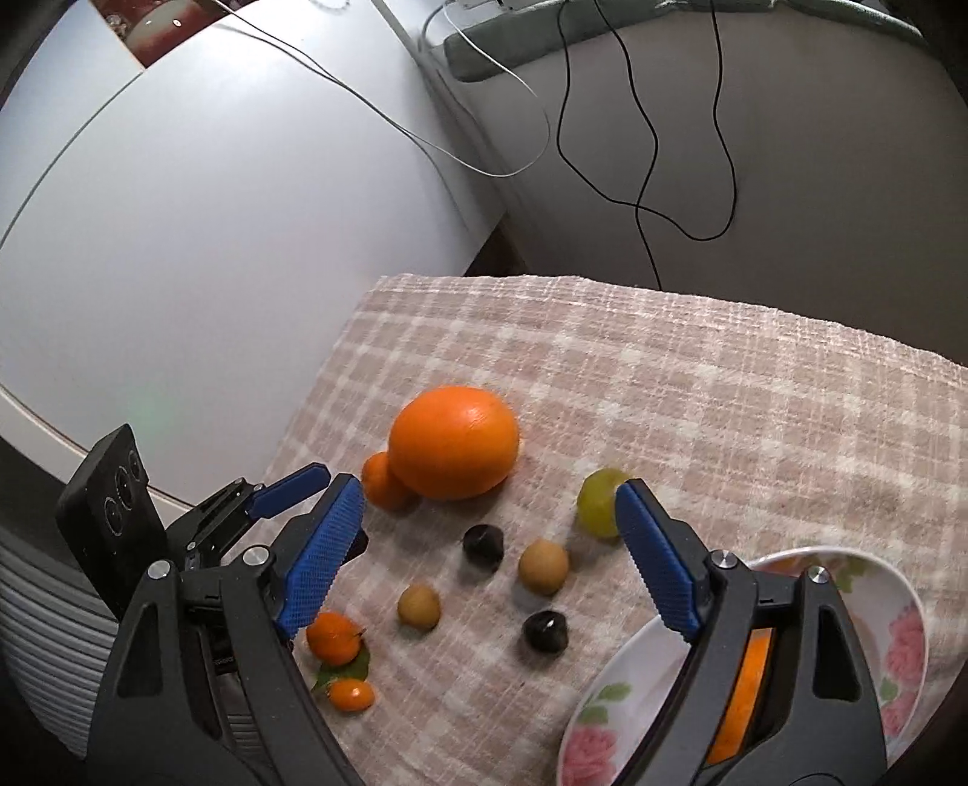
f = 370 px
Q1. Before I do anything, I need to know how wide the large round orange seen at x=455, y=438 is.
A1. 7.3 cm

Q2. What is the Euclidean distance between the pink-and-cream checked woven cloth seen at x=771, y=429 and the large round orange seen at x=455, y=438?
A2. 17.1 cm

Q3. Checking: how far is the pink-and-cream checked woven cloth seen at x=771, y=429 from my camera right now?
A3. 15.6 cm

